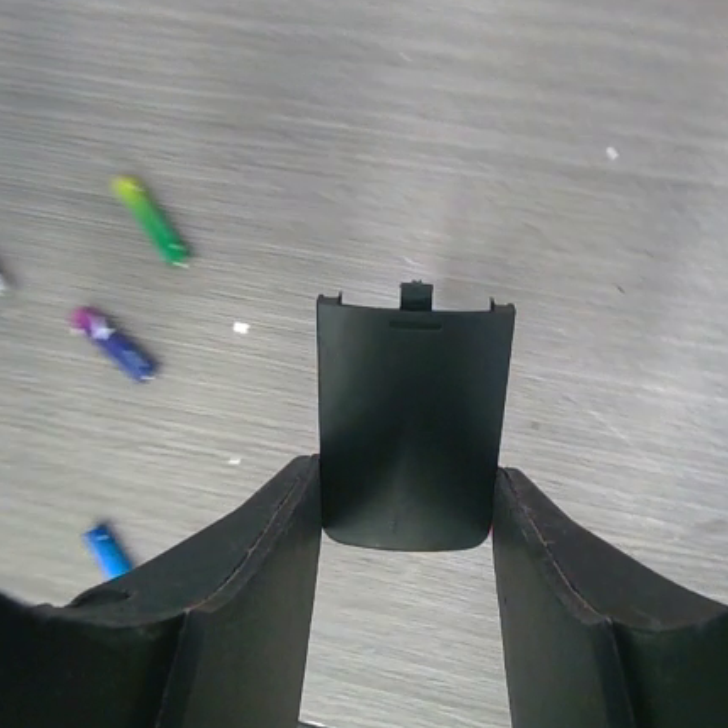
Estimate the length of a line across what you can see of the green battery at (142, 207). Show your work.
Real span ≈ 4.6 cm
Edge pixels: (119, 176), (185, 264)
Span in the image = sqrt((185 - 119)^2 + (264 - 176)^2) = 110 px
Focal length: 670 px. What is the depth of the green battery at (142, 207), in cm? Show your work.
Depth = focal length * real span / span in the image = 670 * 4.6 / 110 = 28.0 cm
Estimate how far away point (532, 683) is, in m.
0.098
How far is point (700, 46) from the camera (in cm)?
25.1
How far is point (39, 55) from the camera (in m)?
0.285
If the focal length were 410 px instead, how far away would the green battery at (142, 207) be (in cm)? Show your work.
Depth = focal length * real span / span in the image = 410 * 4.6 / 110 = 17.1 cm
